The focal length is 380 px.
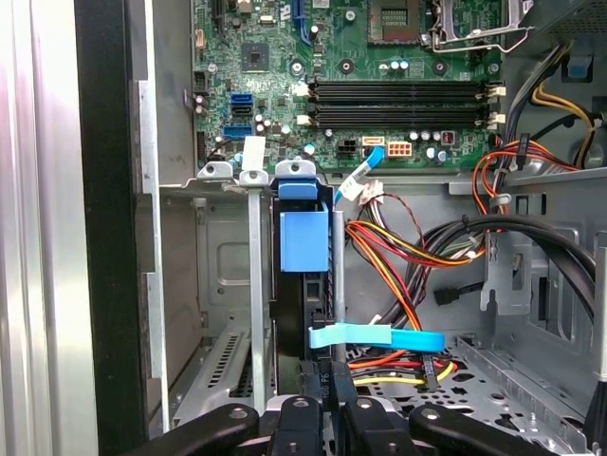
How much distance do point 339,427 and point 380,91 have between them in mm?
252

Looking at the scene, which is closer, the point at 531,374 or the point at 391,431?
the point at 391,431

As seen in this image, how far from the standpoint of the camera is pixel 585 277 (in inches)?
8.07

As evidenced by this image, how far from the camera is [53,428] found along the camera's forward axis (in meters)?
0.328

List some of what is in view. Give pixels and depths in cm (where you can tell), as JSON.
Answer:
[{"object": "disk", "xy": [303, 257], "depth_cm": 16.4}, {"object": "flat blue cable", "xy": [379, 337]}]

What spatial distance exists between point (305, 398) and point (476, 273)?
0.253 metres

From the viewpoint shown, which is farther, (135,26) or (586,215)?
(586,215)

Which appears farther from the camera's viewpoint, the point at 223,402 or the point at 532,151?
the point at 532,151

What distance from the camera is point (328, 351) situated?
0.564 ft

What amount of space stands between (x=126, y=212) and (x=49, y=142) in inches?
9.16

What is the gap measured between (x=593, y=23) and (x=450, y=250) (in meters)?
0.182

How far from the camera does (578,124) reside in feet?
1.035

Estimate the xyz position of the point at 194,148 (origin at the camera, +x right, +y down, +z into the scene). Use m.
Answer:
(-0.087, -0.067, 0.299)

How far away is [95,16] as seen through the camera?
13.9 centimetres

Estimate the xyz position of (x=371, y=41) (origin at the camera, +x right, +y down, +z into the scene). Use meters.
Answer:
(0.054, -0.152, 0.296)

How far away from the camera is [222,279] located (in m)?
0.320

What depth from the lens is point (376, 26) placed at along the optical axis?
0.971 feet

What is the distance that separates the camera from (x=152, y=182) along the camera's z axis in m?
0.151
